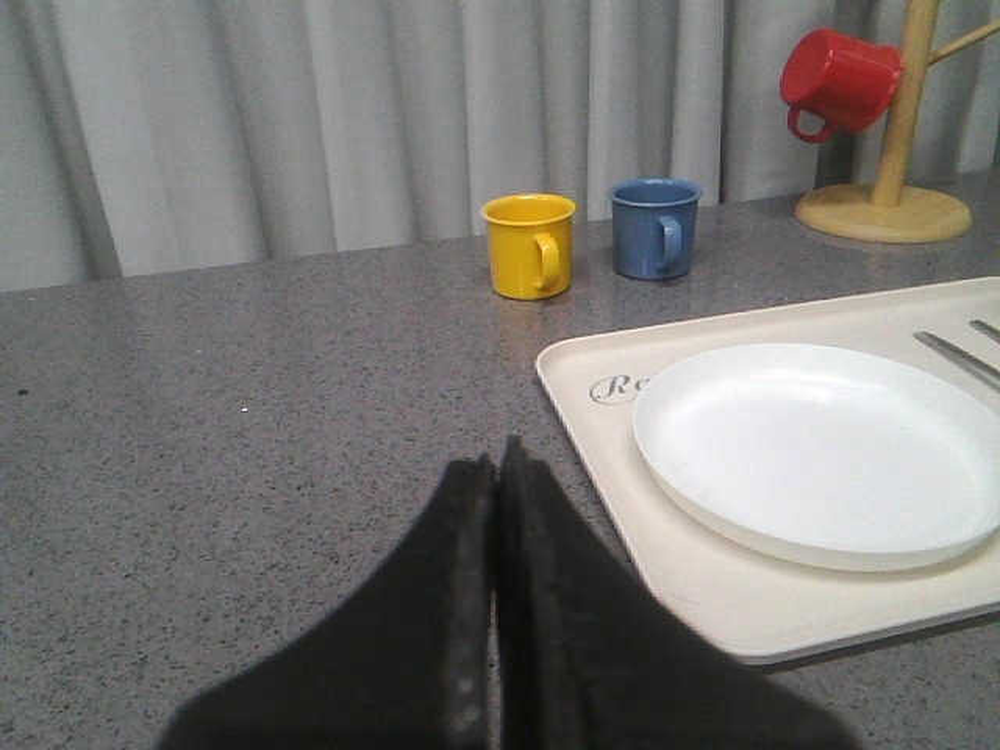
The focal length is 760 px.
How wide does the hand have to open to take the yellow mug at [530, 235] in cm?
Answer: 6.7
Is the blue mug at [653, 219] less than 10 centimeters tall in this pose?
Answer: Yes.
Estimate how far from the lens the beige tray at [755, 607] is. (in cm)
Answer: 32.5
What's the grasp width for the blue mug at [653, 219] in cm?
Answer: 6.8
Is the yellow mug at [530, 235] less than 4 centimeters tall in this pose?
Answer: No.
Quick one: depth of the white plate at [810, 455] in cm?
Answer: 41.5
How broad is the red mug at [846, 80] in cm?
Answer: 9.5
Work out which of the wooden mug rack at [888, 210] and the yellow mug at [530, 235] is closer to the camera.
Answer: yellow mug
